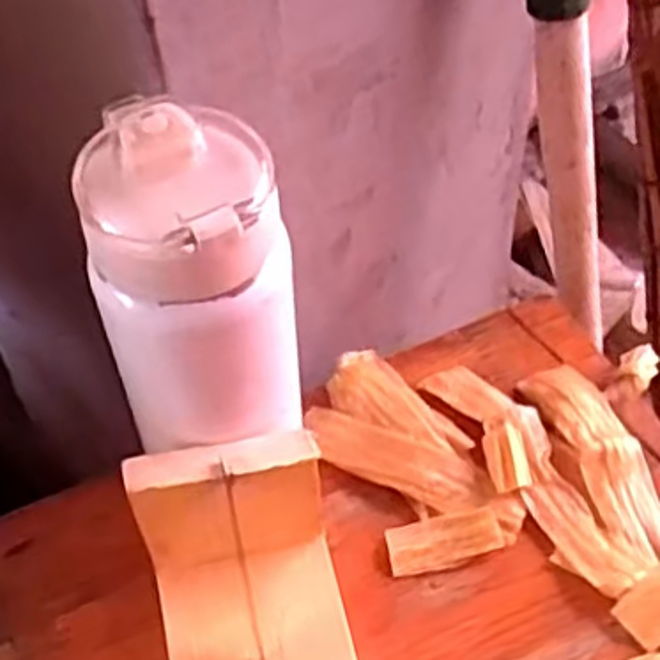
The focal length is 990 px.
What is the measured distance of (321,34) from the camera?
1.348 ft

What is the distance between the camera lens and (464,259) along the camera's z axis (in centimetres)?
63.9

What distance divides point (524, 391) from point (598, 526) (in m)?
0.08

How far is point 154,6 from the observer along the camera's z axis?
1.095 ft

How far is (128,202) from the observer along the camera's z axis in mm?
331

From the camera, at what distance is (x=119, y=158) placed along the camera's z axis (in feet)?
1.09

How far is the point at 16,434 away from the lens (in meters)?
0.81

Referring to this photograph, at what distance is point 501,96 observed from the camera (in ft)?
1.83

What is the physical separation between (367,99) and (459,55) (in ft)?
0.24

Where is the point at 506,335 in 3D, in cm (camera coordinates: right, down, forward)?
(9.6, 0.3, 53.1)

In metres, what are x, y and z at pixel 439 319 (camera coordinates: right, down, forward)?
(0.073, -0.007, 0.657)

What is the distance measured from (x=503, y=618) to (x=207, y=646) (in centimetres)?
12.9

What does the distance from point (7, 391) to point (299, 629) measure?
0.42 meters

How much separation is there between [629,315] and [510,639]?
26.76 inches

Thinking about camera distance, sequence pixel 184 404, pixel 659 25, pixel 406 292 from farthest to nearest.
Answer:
pixel 659 25
pixel 406 292
pixel 184 404

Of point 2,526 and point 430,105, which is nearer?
point 2,526

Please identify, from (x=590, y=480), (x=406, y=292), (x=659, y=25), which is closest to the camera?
(x=590, y=480)

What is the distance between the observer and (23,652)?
424 millimetres

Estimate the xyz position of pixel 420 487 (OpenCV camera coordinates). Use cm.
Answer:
(4.3, 7.4, 46.2)

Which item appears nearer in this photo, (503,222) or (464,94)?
(464,94)

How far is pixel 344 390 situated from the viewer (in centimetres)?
49.4

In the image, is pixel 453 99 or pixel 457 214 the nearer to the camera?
pixel 453 99
